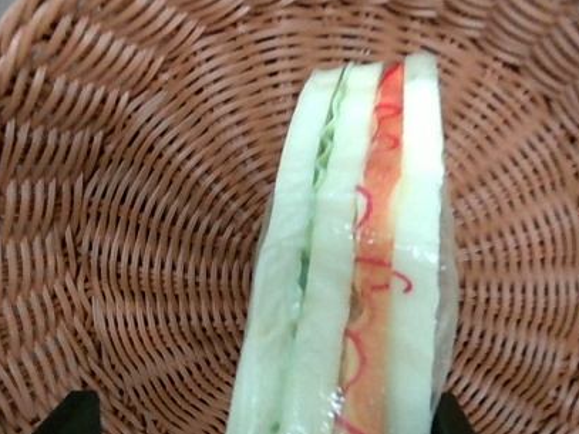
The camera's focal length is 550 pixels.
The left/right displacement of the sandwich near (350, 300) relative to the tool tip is 2.3 centimeters to the right.
